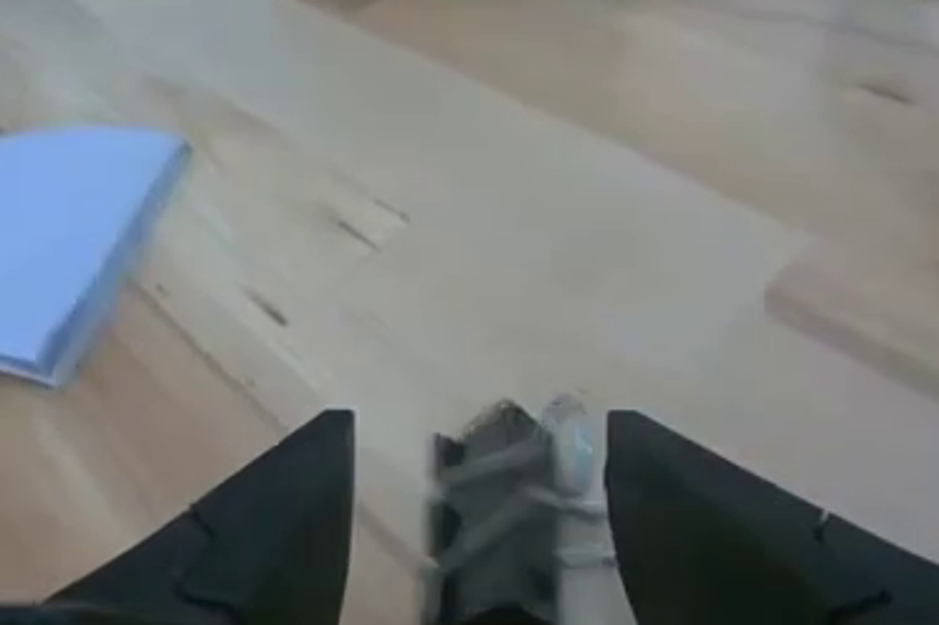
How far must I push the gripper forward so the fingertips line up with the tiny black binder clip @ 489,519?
Roughly 1.2 cm ahead of the tips.
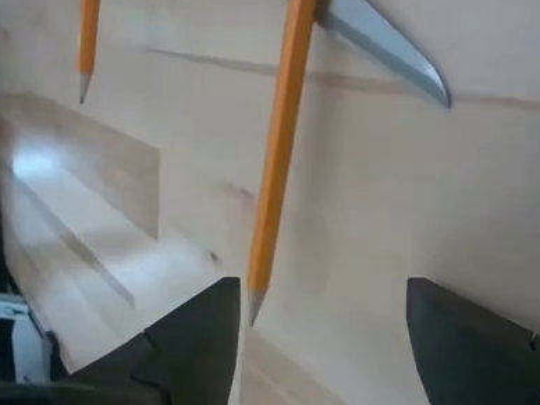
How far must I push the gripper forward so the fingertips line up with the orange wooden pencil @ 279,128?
Roughly 3.0 cm ahead of the tips.
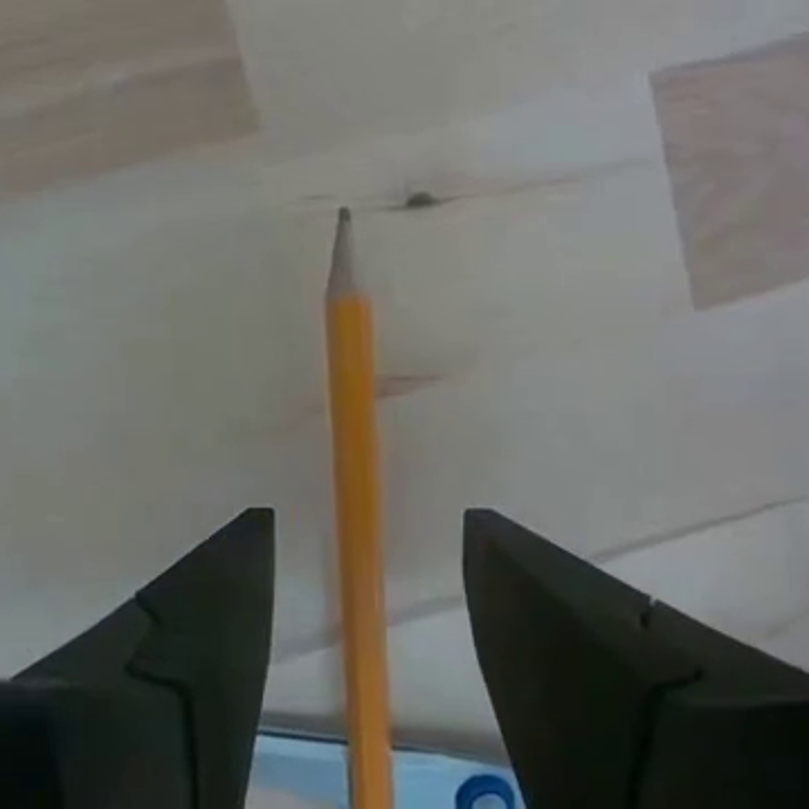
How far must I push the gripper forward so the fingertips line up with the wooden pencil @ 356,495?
Roughly 2.6 cm ahead of the tips.
